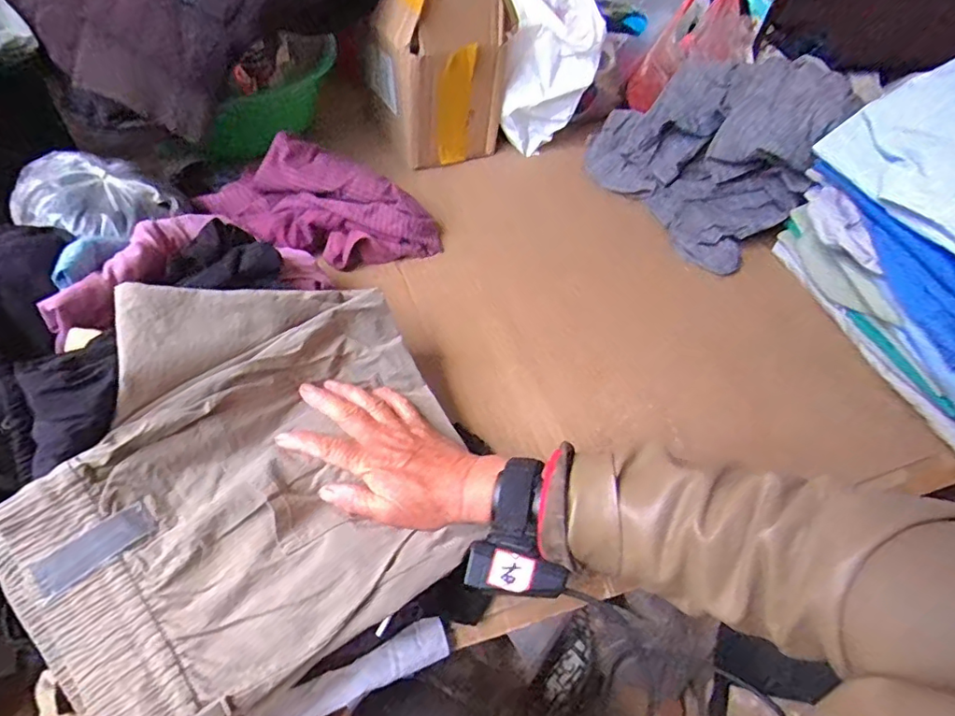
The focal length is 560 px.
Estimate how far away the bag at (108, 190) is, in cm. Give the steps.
Edge pixels: (18, 177), (183, 211)
True span ≈ 17.2 cm
Apparent span = √((183 - 18)² + (211 - 177)²) = 168 px
Depth = focal length · true span / apparent span = 560 · 17.2 / 168 = 57.3 cm
